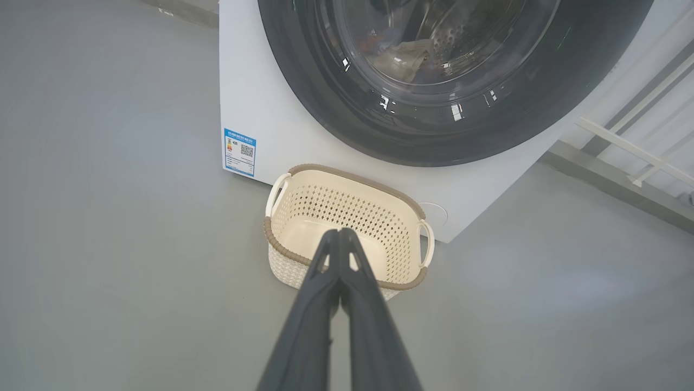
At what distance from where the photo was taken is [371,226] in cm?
59.3

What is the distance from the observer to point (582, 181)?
1.262 metres

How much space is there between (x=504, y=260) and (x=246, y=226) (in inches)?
25.44

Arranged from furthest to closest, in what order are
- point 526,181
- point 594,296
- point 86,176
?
1. point 526,181
2. point 594,296
3. point 86,176

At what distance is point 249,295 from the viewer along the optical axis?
436mm

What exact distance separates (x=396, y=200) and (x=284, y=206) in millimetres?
223

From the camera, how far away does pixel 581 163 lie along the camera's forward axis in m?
1.250

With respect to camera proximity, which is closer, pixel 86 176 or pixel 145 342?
pixel 145 342

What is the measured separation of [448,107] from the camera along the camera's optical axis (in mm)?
414

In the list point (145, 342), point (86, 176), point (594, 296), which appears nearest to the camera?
point (145, 342)

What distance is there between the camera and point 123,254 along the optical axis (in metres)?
0.418

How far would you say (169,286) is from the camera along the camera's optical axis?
40.9 centimetres

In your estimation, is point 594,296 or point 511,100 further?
point 594,296

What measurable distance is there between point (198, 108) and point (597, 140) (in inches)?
70.09

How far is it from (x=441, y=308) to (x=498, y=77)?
431mm

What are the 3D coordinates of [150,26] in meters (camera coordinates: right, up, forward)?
(-0.745, 0.629, 0.979)

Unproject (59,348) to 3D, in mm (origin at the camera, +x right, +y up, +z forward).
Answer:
(-363, -200, 315)

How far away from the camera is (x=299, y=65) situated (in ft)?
1.248

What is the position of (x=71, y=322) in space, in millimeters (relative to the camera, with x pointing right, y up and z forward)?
(-369, -176, 338)

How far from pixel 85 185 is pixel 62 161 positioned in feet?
0.291

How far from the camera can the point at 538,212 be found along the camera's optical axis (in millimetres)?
924

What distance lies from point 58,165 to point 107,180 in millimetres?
95

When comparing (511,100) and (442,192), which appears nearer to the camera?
(511,100)
